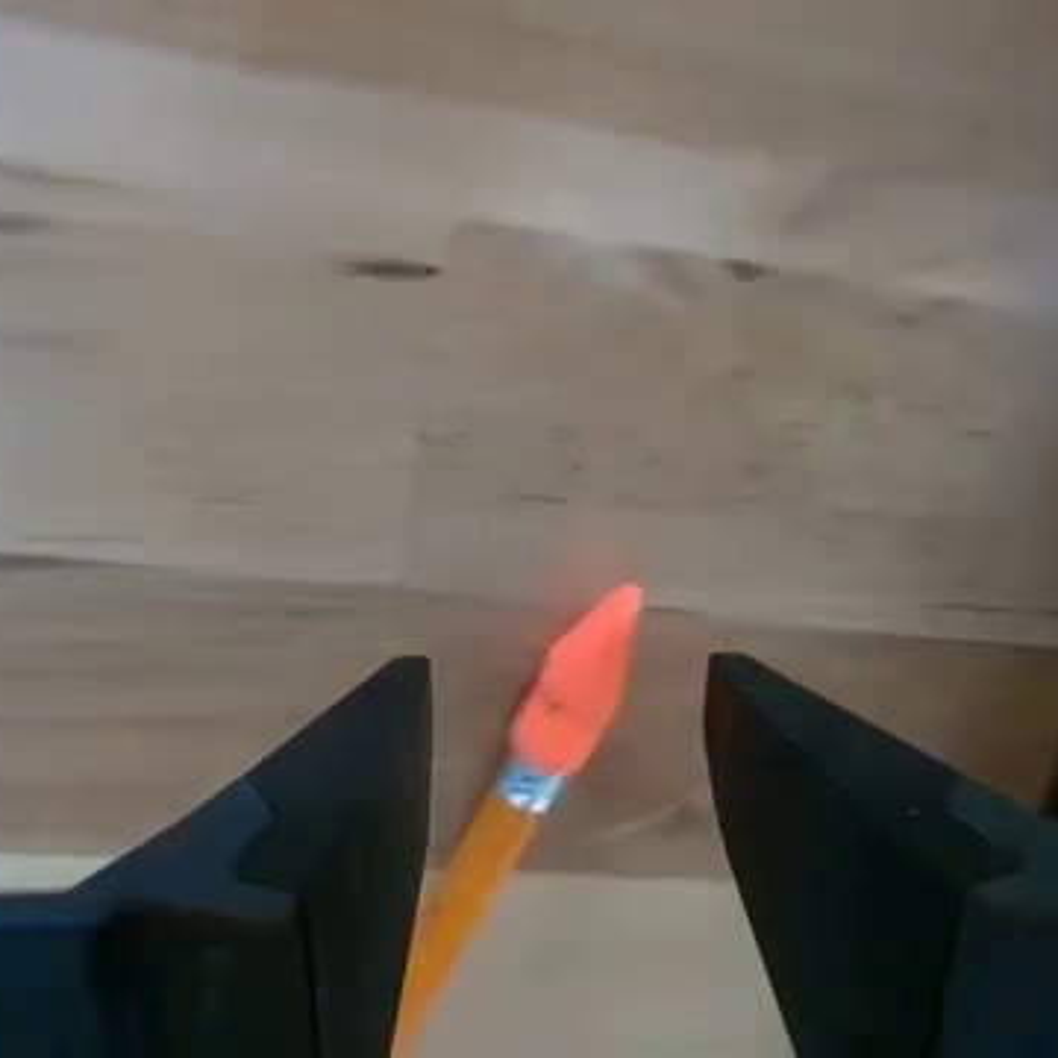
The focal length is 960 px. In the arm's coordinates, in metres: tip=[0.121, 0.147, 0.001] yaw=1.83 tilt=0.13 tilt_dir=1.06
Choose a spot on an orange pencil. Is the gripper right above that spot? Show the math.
Orange pencil: pixel (574, 700)
Going straight down, the gripper lands at: (565, 636)
Offset right in the picture ≈ 0.001 m
Offset up in the picture ≈ -0.008 m
Picture right, in the arm's axes = (cos(yaw), sin(yaw)) = (cos(1.83), sin(1.83)) = (-0.256, 0.967)
Picture up, in the arm's axes = (-sin(yaw), cos(yaw)) = (-0.967, -0.256)
Move = offset right × picture right + offset up × picture up = 0.001 × (-0.256, 0.967) + (-0.008) × (-0.967, -0.256) = (0.007, 0.003) m
Target = tip + move = (0.121, 0.147) + (0.007, 0.003) = (0.128, 0.150) m
Length of the move = √(0.007² + 0.003²) = 0.008 m
Lined up (within 0.02 m)? 0.008 < 0.02, so yes
